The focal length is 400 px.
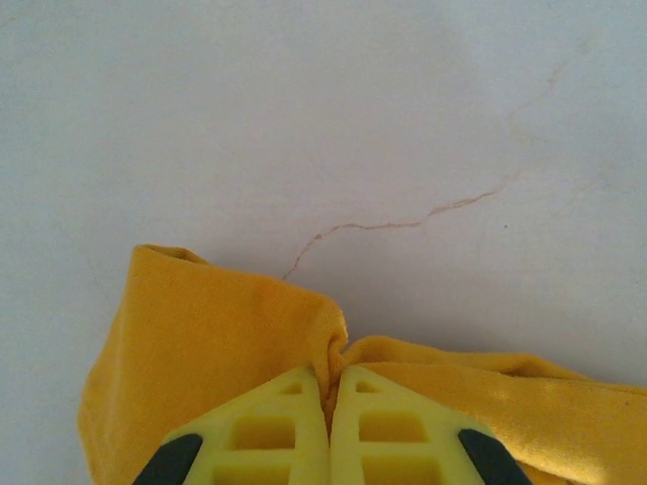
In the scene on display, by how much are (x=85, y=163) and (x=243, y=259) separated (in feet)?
0.247

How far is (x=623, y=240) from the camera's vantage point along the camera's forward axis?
0.145 meters

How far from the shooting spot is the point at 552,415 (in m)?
0.126

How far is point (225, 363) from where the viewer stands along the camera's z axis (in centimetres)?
11.1

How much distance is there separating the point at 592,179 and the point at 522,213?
2.9 centimetres

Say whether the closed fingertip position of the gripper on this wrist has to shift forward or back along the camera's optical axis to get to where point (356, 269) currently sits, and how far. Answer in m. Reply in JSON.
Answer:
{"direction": "forward", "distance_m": 0.056}

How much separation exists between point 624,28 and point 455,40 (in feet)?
0.205

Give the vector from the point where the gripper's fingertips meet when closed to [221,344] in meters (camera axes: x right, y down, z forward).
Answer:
(-0.030, -0.006, 0.018)

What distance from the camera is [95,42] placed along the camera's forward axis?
16.0cm

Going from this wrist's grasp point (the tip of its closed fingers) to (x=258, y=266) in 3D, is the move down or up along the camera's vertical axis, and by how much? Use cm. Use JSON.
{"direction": "up", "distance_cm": 2.6}

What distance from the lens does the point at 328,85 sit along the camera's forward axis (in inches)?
6.04

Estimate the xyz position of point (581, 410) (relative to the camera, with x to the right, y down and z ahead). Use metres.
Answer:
(0.083, 0.055, 0.127)

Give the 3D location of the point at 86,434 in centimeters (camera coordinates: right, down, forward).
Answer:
(-7.9, 6.4, 13.1)

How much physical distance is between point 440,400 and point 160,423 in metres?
0.082

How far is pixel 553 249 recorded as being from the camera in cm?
14.6

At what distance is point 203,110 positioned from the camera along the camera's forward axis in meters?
0.156

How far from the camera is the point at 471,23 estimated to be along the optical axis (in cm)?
15.1

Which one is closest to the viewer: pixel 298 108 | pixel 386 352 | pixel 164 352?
pixel 164 352

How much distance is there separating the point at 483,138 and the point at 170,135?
121mm

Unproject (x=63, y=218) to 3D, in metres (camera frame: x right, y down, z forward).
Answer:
(-0.104, -0.009, 0.157)

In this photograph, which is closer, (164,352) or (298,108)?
(164,352)

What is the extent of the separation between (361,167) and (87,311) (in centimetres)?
12.1

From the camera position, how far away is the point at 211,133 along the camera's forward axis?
155 mm

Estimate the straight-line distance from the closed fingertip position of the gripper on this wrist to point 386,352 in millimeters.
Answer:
44

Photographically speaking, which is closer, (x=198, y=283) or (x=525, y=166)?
(x=198, y=283)

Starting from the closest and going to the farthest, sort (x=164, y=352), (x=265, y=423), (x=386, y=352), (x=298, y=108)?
(x=265, y=423) → (x=164, y=352) → (x=386, y=352) → (x=298, y=108)

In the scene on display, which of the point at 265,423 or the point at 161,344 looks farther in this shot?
the point at 161,344
